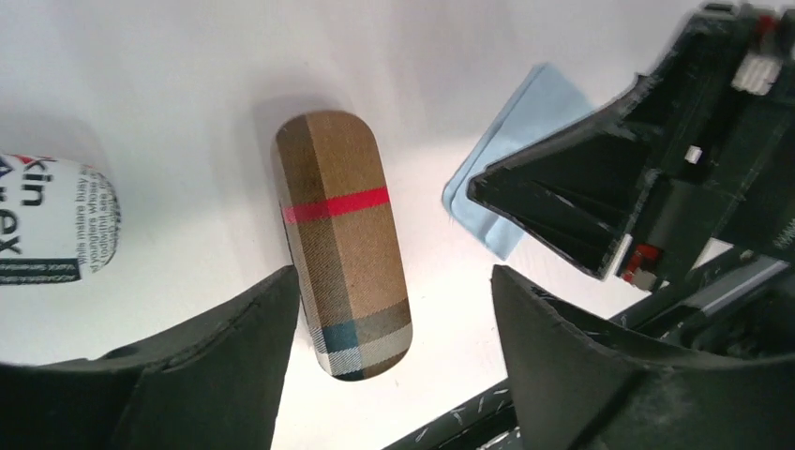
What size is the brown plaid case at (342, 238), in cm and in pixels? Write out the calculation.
Real size ≈ 15.4 cm
Opposite edges: (315, 113), (372, 376)
Size in the image = √((372 - 315)² + (376 - 113)²) = 269 px
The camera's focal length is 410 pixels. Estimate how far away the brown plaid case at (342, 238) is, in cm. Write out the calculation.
Depth = focal length · real size / size in the image = 410 · 15.4 / 269 = 23.5 cm
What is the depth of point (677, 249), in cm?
14.3
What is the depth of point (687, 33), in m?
0.121
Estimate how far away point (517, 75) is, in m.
0.287
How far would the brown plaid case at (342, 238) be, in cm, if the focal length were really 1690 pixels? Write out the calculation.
Depth = focal length · real size / size in the image = 1690 · 15.4 / 269 = 96.8 cm
